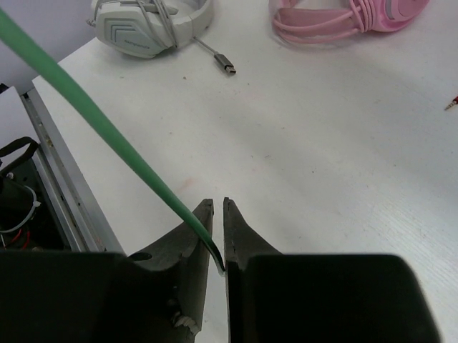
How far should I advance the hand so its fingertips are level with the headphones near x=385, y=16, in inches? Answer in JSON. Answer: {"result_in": 11.8}
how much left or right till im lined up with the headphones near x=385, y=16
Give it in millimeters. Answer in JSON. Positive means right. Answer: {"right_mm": 202}
